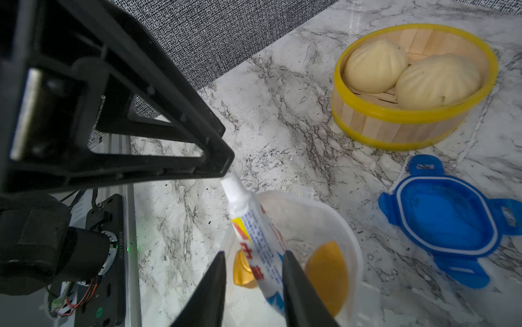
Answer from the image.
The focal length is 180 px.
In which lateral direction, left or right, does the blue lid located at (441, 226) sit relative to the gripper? From what I can see, right.
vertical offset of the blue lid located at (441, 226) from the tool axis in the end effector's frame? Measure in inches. The gripper should go 2.3 inches down.
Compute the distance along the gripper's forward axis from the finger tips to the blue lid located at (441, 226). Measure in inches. Something like 3.2 inches.
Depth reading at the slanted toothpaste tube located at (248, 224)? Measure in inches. The depth is 4.1 inches.
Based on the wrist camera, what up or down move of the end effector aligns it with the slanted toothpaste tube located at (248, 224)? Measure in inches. Estimate: 0.4 inches up.
